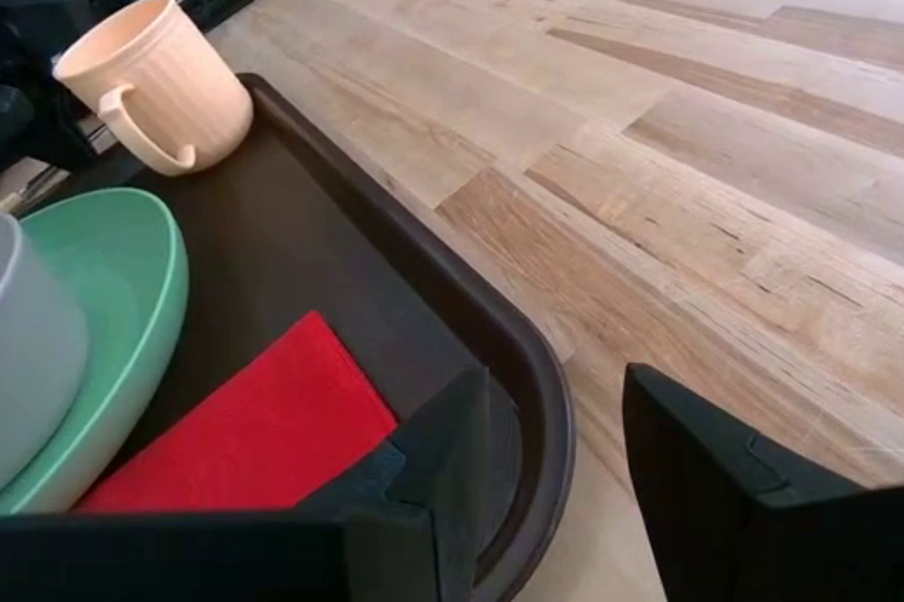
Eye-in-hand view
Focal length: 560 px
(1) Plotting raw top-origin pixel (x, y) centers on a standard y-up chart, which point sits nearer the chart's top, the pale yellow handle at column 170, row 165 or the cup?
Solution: the pale yellow handle
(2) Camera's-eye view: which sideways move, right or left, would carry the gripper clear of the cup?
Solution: right
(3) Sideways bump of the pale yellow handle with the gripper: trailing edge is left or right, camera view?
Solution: right
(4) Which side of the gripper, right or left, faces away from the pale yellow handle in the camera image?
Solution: right
